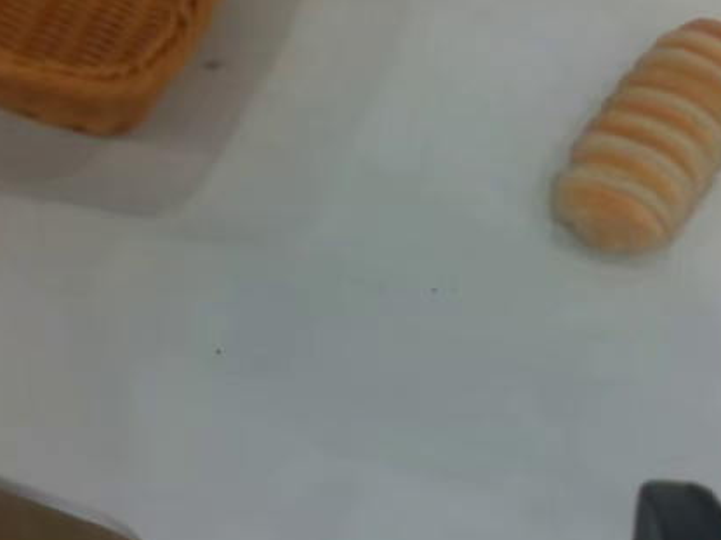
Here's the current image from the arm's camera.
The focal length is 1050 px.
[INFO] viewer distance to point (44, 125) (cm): 53.2
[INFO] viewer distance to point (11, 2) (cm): 56.2
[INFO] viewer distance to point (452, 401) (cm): 45.9
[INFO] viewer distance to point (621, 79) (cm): 53.2
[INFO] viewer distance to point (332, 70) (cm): 55.5
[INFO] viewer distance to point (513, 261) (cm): 49.7
